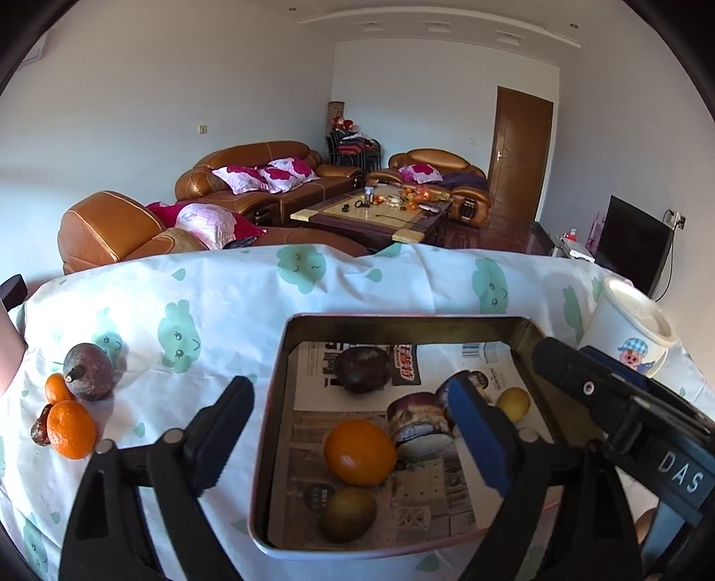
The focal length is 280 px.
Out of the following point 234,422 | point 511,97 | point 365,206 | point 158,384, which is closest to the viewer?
point 234,422

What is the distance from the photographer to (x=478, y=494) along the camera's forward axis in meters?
0.123

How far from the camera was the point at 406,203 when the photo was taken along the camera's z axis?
1.887m

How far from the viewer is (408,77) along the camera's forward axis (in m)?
3.003

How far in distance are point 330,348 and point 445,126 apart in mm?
4334

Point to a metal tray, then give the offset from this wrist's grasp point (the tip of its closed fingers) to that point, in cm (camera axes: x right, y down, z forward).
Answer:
(402, 318), offset (3.9, -2.5, 6.4)

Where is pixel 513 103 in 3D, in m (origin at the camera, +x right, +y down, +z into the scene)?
(2.427, -2.985, 2.648)

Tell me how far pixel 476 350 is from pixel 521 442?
0.165 metres

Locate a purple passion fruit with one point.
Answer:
(88,371)

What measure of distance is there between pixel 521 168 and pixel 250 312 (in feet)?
14.802

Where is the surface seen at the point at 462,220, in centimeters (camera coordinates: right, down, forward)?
(134.4, -101.7, 295.5)

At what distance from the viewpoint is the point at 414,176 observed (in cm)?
308.1

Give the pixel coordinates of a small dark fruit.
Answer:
(39, 431)

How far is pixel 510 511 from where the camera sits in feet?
0.137

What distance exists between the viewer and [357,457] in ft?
0.403

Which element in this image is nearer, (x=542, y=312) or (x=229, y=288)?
(x=229, y=288)

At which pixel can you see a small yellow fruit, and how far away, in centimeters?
(514,403), 15.7 centimeters

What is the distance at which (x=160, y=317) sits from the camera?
0.645ft

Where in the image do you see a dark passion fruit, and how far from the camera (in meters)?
(362, 370), 0.173 meters

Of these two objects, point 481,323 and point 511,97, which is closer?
point 481,323

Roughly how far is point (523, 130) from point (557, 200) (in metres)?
1.192

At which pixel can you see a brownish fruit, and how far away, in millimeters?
(347, 514), 101 millimeters

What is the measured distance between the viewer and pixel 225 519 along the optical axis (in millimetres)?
106
